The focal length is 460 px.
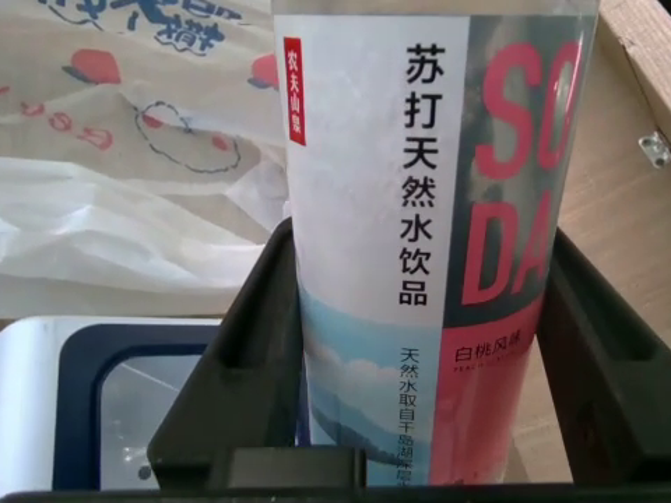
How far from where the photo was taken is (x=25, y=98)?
23.8 centimetres

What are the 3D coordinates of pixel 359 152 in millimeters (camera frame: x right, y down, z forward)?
(4, -15, 71)

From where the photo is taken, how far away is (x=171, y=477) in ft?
0.214

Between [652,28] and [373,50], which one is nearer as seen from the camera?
[373,50]

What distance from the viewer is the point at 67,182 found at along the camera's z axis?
0.182 meters

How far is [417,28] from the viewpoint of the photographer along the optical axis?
61mm

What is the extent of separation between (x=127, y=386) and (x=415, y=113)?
0.413 feet

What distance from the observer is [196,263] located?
200 mm

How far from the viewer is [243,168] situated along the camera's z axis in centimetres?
32.0

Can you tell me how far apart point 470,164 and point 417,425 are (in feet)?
0.175

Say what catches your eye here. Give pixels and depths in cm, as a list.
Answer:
- bottle [431,210]: 7.2 cm
- scanner [60,405]: 13.5 cm

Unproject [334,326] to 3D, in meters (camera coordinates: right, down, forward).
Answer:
(0.000, 0.014, 0.089)

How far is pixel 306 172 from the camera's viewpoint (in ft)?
0.264

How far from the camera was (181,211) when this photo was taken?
233 millimetres

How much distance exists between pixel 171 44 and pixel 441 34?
254 mm

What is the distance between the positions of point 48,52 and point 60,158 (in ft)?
0.204

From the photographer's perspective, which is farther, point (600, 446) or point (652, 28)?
point (652, 28)
